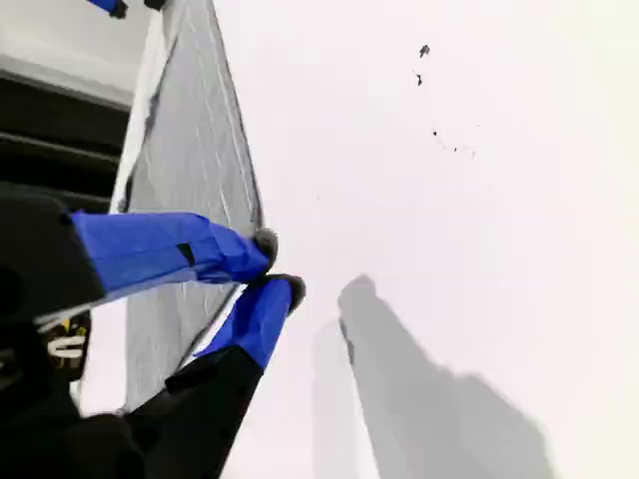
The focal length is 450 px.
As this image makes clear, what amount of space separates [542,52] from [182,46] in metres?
0.35

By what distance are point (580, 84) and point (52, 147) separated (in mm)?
1798

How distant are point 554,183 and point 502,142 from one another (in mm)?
18

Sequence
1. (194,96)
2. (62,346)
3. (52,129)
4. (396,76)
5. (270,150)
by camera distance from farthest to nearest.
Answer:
(52,129), (62,346), (194,96), (270,150), (396,76)

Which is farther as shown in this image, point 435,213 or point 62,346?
point 62,346

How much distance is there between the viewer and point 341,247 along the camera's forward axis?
15.6 cm

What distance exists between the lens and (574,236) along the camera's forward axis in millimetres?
92

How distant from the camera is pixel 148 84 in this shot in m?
0.51

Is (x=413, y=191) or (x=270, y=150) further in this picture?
(x=270, y=150)

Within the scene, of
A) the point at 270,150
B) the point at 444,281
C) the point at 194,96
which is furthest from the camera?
the point at 194,96

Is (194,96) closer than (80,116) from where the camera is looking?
Yes

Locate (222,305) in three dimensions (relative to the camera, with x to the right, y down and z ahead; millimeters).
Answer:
(-52, 34, 234)

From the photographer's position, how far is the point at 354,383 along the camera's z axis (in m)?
0.14

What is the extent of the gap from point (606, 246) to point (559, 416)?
0.04m

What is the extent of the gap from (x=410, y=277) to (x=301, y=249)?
0.06 meters

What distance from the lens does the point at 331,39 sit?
180mm

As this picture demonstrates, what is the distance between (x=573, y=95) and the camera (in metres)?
0.10

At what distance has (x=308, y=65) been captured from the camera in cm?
19.3

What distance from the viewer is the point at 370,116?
152mm

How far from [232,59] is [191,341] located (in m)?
0.17

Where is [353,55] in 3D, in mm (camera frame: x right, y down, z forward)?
(11, -67, 165)

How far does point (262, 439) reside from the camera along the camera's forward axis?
18.6 cm

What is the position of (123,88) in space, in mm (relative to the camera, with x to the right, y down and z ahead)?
(-556, -422, 1262)
